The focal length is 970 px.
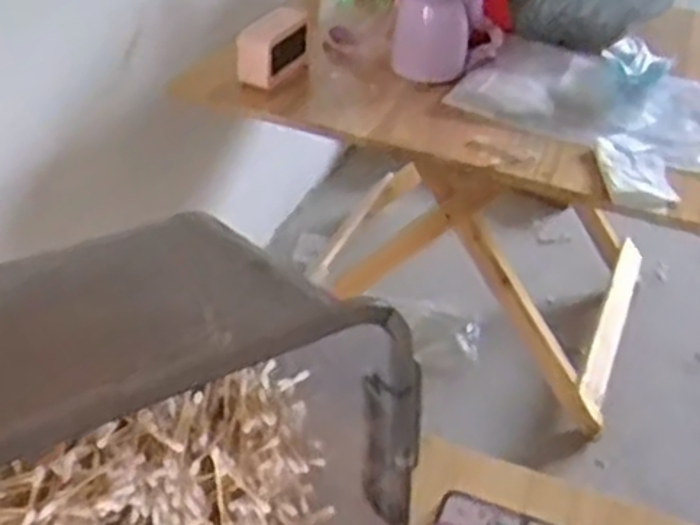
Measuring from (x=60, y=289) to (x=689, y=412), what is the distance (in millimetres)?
1476

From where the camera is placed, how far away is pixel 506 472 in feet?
2.606

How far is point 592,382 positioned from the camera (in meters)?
1.592

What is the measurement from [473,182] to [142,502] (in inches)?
35.97

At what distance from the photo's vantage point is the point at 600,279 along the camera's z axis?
6.759 feet

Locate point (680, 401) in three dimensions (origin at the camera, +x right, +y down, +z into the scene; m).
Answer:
(0.614, 0.256, 1.789)

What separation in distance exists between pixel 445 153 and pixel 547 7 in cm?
55.2

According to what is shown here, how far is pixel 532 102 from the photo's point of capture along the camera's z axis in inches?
53.19

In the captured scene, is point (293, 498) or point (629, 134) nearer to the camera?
point (293, 498)

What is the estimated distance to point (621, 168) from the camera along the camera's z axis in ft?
3.990

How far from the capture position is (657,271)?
2014 millimetres

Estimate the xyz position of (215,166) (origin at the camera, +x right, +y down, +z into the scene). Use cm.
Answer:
(-19.2, -13.9, 138.9)

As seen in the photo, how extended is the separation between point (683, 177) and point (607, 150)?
0.105 m

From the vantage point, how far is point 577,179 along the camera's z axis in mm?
1232

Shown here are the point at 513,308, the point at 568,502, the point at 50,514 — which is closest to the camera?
the point at 50,514

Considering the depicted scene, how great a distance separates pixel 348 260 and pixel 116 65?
1.002 meters

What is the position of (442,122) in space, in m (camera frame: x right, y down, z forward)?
(0.129, -0.195, 1.330)

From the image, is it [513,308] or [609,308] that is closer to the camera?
[513,308]

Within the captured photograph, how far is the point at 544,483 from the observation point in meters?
0.784

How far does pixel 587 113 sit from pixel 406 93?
0.264 m

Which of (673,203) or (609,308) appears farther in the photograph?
(609,308)

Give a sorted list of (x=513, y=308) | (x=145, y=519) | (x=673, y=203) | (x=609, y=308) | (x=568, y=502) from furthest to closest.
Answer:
(x=609, y=308) → (x=513, y=308) → (x=673, y=203) → (x=568, y=502) → (x=145, y=519)

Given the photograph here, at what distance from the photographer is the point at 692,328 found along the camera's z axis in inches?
75.21
